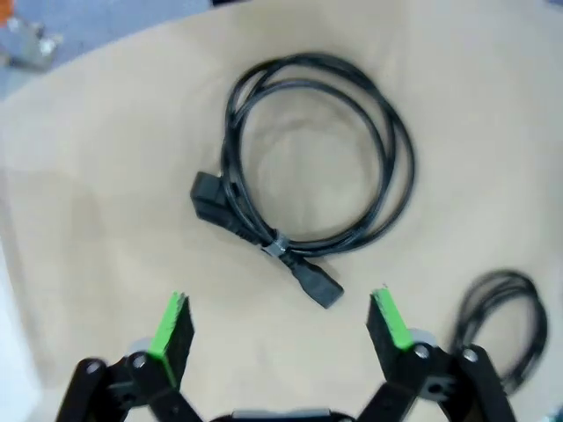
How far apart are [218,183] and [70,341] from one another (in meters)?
0.233

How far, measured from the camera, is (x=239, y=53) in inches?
9.78

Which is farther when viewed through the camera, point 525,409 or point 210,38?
point 525,409

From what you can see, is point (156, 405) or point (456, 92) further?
point (456, 92)

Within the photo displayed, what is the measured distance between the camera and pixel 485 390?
0.072 metres

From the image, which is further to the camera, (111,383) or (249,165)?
(249,165)

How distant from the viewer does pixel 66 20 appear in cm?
106.3

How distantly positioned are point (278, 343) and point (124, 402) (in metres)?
0.192

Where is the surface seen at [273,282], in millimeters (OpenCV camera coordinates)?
(-6, 54, 264)

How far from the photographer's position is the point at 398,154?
0.259m

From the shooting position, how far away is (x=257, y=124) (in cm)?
25.4

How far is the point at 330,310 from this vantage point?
268mm

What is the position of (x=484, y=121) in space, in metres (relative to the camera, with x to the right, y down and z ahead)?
(0.200, -0.094, 0.258)

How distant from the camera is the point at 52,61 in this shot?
3.537ft

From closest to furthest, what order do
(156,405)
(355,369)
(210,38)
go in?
(156,405) → (210,38) → (355,369)

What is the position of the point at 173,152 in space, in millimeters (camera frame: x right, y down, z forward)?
(-89, -54, 253)

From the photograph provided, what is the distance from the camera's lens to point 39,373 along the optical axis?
0.866 ft

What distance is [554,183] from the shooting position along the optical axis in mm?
266

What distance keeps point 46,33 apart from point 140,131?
1538 mm

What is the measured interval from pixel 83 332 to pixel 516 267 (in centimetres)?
45.3

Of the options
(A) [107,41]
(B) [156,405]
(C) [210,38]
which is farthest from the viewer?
(A) [107,41]

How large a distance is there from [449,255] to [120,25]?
1.457 metres

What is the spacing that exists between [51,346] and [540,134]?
58.4 centimetres
